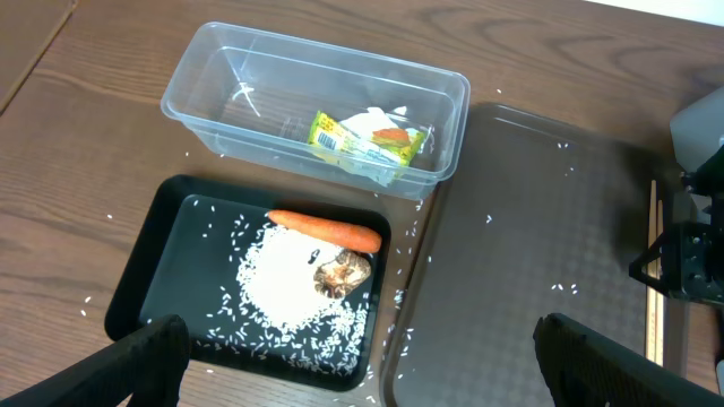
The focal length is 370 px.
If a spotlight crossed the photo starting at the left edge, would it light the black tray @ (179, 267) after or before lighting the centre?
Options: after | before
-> before
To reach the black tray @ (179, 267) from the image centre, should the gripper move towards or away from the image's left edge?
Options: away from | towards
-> towards
